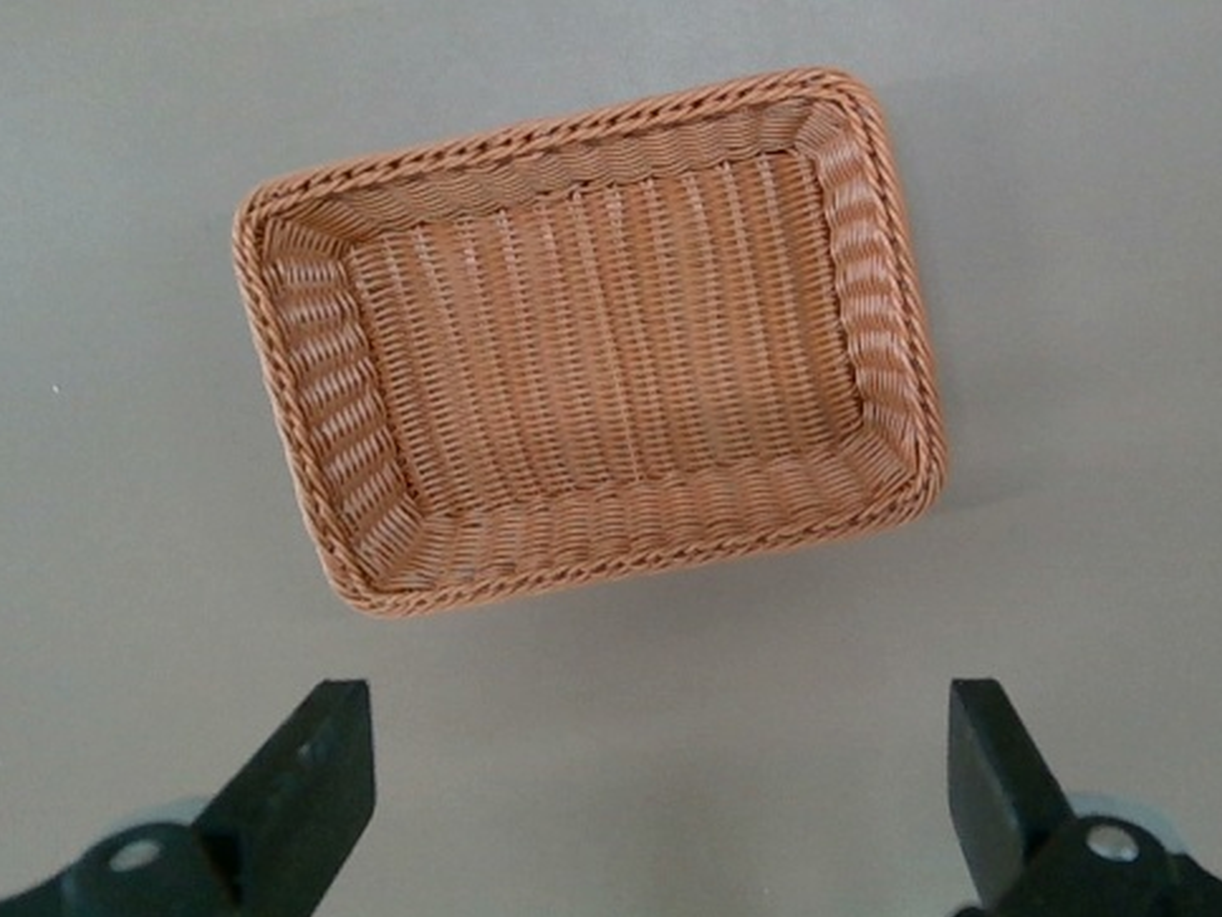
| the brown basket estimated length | 337mm. |
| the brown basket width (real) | 240mm. |
